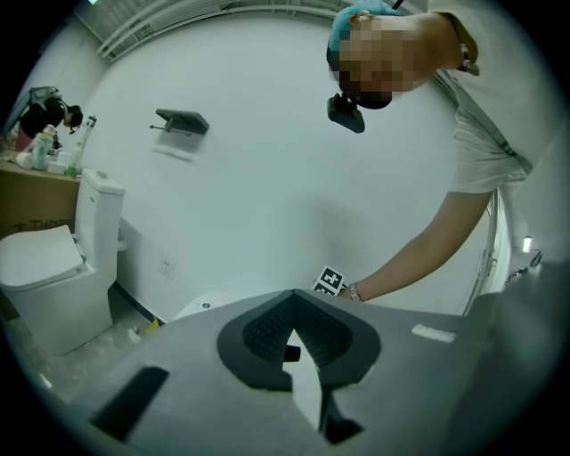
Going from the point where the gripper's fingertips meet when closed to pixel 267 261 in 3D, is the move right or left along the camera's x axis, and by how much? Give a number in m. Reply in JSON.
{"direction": "left", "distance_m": 0.090}

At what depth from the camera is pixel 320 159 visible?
49.0cm

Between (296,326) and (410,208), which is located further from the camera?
(410,208)

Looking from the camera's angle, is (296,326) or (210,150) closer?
(296,326)

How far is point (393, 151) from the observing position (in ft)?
1.661

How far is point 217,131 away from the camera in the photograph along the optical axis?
0.463 m

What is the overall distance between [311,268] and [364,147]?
564 millimetres

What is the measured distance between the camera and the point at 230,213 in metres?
0.481

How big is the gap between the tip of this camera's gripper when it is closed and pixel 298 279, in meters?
0.426

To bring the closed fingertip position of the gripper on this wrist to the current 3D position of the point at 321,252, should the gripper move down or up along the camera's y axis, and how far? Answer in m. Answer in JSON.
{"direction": "down", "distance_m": 0.055}

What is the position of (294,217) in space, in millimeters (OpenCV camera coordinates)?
(18, -24, 494)

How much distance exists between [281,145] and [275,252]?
41.3 centimetres

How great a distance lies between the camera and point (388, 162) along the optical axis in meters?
0.506

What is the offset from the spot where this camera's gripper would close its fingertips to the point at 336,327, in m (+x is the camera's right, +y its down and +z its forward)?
(0.018, 0.004, -0.048)

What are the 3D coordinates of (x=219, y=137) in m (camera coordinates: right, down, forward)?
(-0.289, -0.359, 0.465)

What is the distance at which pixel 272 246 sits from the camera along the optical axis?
494 millimetres

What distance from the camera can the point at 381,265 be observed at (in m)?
0.520

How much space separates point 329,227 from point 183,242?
0.602 m

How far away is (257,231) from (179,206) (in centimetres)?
35.6

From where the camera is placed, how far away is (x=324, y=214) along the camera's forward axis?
499 millimetres

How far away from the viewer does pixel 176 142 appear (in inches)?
17.87

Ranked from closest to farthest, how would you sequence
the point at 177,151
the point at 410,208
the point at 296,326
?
1. the point at 296,326
2. the point at 177,151
3. the point at 410,208

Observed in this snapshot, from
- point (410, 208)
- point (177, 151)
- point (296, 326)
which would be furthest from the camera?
point (410, 208)

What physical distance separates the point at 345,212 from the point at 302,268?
27.4cm

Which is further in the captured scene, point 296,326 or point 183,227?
point 183,227

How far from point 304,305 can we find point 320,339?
27mm

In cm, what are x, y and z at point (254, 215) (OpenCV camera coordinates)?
(-12.9, -3.4, 48.6)
